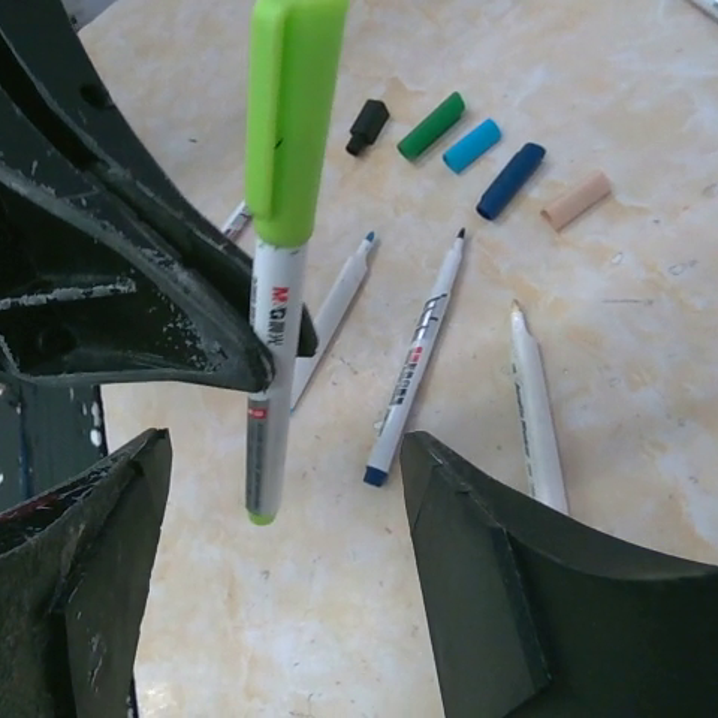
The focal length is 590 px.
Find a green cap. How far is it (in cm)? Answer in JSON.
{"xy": [296, 33], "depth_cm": 7.7}
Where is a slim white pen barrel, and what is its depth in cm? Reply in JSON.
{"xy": [277, 268], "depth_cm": 10.6}
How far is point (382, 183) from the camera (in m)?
0.335
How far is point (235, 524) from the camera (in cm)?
29.8
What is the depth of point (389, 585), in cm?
25.3
